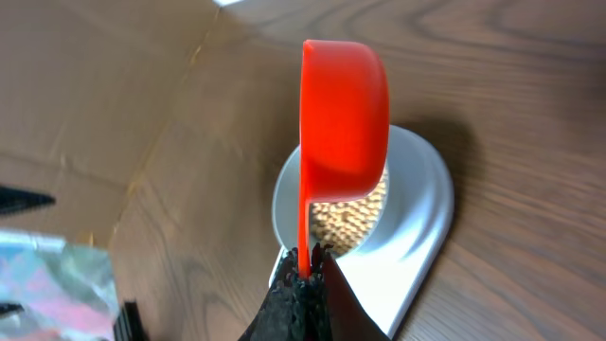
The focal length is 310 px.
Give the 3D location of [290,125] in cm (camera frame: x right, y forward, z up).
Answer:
(-1.5, 46.5, 6.5)

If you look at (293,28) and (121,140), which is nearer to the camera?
(293,28)

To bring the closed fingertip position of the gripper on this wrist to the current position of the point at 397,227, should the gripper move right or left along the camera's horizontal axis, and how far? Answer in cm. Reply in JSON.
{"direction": "right", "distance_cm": 7.8}

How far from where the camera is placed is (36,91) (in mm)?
744

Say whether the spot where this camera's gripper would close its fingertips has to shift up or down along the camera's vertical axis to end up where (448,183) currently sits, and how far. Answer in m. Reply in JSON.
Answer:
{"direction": "up", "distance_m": 0.023}

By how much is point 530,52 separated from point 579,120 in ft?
0.245

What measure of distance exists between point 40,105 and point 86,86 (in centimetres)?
11.3

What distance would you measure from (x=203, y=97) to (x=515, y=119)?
0.683 metres

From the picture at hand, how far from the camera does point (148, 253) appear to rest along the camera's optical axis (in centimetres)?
68.6

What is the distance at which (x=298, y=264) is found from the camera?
0.088 meters

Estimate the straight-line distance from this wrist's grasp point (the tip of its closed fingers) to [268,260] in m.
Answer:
0.320

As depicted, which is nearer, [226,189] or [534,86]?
[534,86]

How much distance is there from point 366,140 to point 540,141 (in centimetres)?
21.0

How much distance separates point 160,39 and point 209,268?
0.684 m

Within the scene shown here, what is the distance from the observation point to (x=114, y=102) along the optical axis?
33.06 inches

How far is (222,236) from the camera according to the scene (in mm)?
496

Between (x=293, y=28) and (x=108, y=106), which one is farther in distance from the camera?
(x=108, y=106)

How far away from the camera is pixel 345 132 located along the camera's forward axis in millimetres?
96

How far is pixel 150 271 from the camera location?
651mm

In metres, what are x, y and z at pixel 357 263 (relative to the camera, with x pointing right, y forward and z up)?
(0.052, 0.276, -0.085)

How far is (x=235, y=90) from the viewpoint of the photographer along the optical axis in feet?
2.118

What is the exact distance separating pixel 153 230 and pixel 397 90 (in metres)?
0.621

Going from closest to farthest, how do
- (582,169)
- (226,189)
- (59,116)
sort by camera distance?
(582,169), (226,189), (59,116)

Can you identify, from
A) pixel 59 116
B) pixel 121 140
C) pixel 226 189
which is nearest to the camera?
pixel 226 189

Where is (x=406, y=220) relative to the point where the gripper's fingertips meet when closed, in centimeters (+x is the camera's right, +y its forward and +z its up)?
(8.5, 14.8, -0.6)

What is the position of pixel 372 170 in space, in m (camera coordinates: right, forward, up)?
(0.024, 0.100, 0.000)

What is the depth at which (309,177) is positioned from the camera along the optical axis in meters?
0.097
